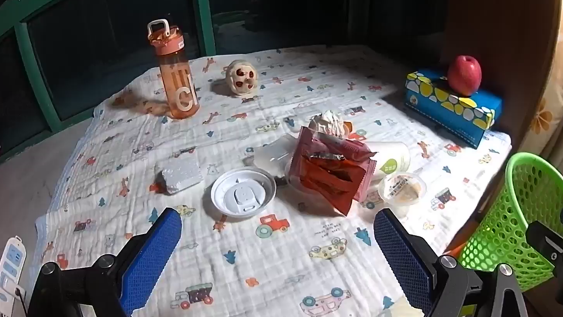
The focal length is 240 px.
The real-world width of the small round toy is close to 0.081 meters.
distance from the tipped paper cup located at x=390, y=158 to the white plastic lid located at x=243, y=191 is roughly 0.223 meters
